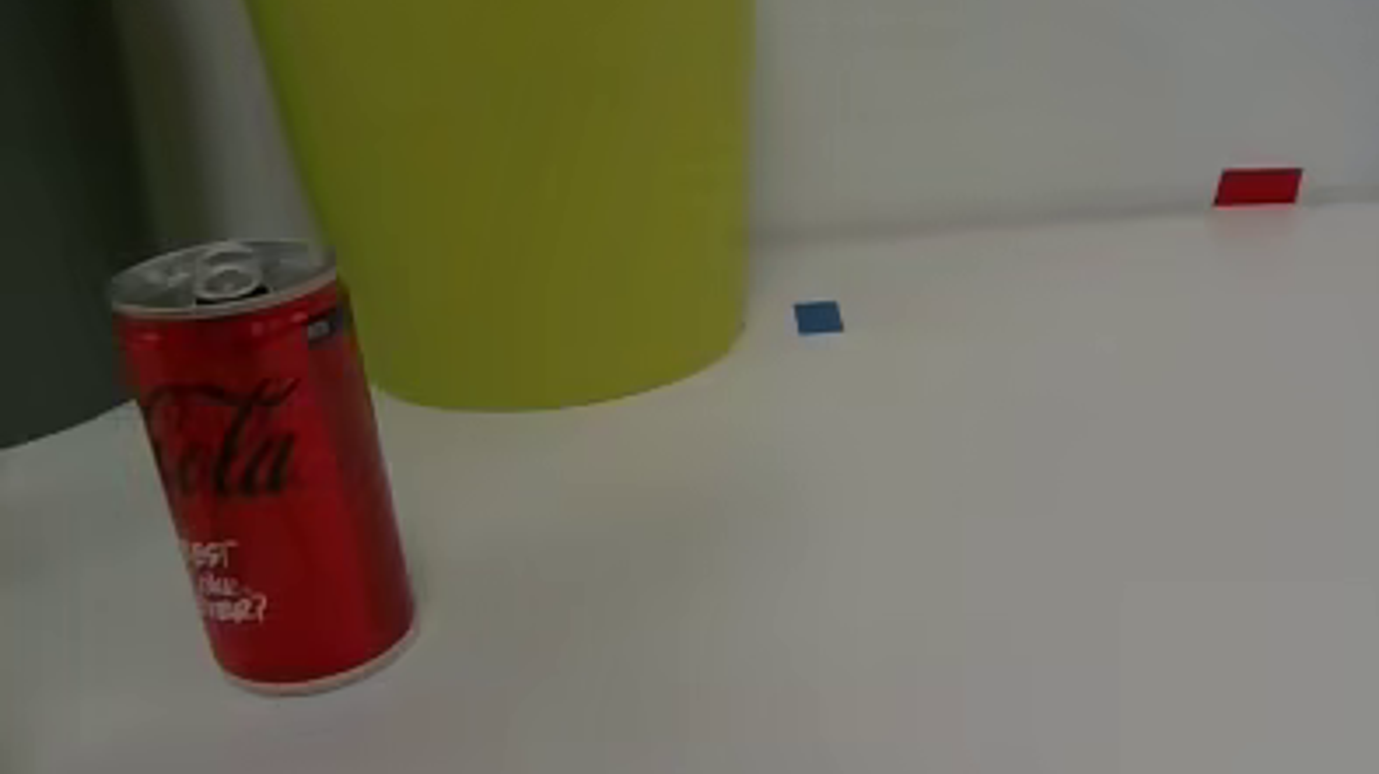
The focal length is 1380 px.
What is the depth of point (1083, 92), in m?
0.66
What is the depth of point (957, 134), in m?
0.66
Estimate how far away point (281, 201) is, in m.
0.62
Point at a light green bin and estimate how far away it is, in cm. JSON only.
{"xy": [491, 33], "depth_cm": 43.4}
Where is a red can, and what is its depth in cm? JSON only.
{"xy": [264, 467], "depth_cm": 32.1}
